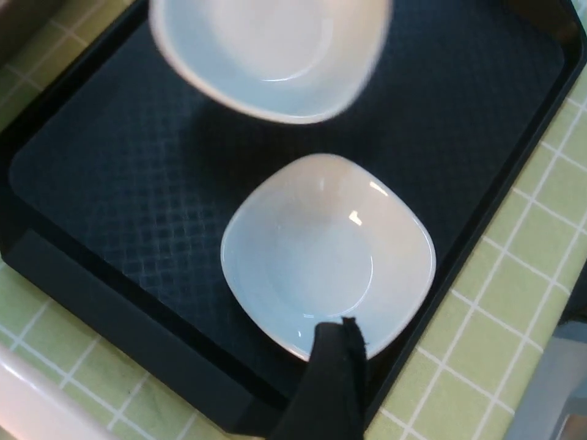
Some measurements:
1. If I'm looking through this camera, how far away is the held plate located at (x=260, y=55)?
34.2 cm
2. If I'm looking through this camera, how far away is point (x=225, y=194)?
38.7 cm
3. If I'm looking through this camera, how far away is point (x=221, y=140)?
39.9 cm
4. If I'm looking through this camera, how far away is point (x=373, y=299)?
35.8 cm
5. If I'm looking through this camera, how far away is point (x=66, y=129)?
39.0 cm
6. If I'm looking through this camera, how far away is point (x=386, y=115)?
41.9 cm
